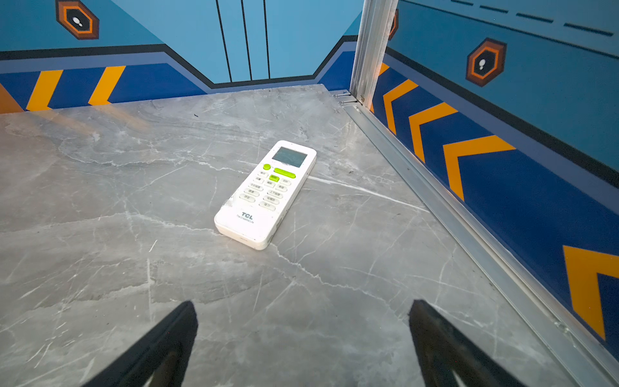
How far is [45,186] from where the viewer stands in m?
0.24

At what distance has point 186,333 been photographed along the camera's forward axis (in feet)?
0.29

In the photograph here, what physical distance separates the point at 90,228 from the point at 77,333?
0.306 ft

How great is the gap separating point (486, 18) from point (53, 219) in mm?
502

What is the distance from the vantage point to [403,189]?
0.26 meters

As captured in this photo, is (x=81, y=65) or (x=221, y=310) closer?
(x=221, y=310)

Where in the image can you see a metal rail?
(452, 214)

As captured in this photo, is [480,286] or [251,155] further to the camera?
[251,155]

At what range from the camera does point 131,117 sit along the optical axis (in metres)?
0.34

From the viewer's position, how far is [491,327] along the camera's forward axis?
16.5cm

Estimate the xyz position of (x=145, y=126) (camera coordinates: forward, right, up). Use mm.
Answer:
(327, -235, 85)

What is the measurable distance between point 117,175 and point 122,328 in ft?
0.56

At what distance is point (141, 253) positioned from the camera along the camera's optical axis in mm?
194

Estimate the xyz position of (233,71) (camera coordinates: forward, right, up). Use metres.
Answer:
(0.400, -0.126, 0.199)

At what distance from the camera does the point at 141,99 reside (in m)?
0.38

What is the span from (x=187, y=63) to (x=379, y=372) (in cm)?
45.8

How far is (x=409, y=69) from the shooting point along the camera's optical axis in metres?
0.36

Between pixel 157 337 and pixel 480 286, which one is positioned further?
pixel 480 286
